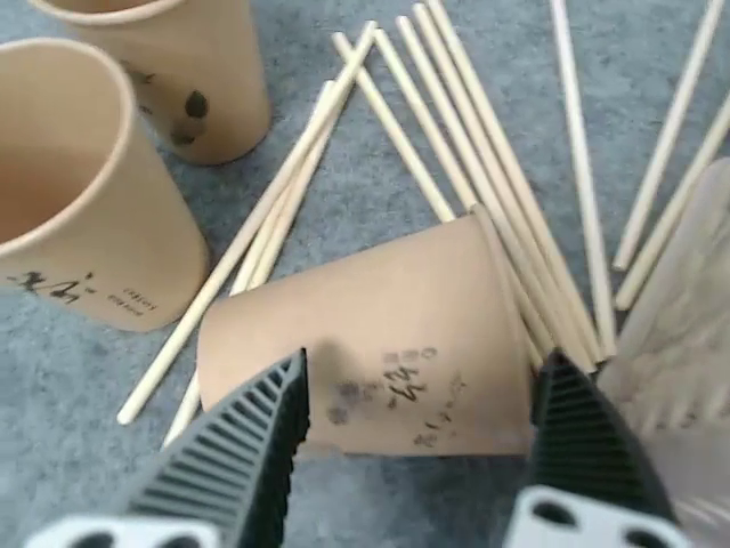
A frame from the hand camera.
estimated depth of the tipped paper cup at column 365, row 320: 0.13 m
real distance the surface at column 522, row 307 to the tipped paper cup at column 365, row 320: 0.08 m
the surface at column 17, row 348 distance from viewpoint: 0.21 m
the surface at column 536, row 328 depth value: 0.18 m
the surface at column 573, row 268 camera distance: 0.19 m
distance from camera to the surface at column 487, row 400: 0.12 m
